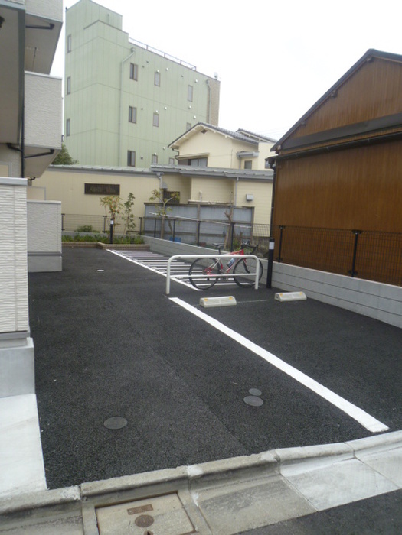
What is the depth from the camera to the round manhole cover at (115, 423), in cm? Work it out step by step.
Edge pixels: (103, 424), (127, 422)
Real size parallel to the image plane ≈ 16.7 cm
Apparent size = sqrt((127 - 103)^2 + (424 - 422)^2) = 24 px
Focal length ≈ 370 px
Distance = focal length * real size / apparent size = 370 * 16.7 / 24 = 257.5 cm
